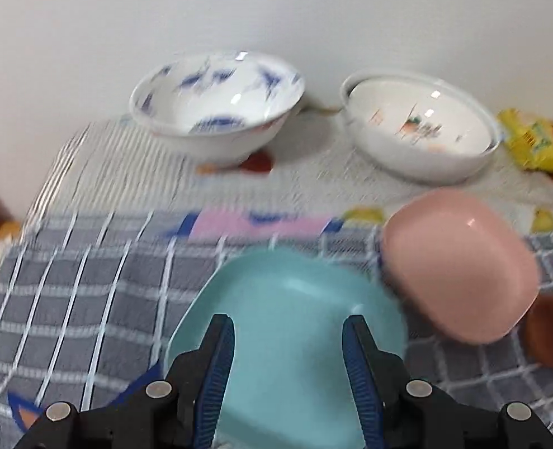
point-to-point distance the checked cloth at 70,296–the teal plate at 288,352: 18.6 cm.
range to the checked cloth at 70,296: 24.8 cm.
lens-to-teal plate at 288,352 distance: 22.6 cm.
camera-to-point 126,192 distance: 34.1 cm.
